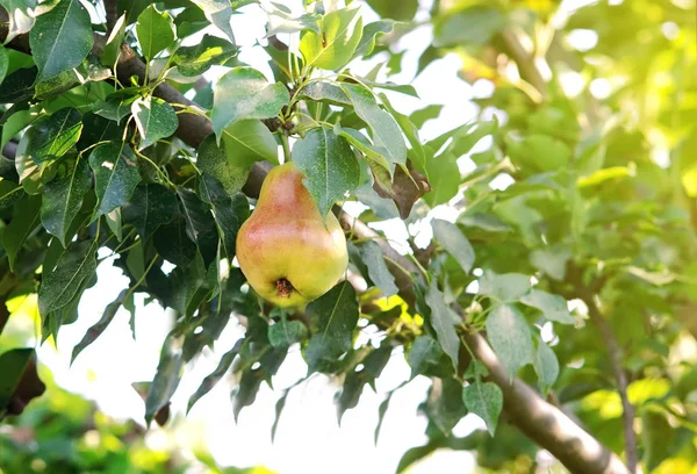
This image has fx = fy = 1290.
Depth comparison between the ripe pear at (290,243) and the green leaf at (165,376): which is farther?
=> The green leaf lies farther out.
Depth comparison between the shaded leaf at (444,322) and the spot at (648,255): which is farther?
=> The spot at (648,255) lies farther out.
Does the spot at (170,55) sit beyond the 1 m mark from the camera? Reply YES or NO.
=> NO.
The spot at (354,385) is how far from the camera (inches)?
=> It's 37.8 in away.
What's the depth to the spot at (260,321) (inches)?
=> Roughly 35.6 in.
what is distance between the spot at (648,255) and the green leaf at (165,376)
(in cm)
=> Just about 46.3 cm.
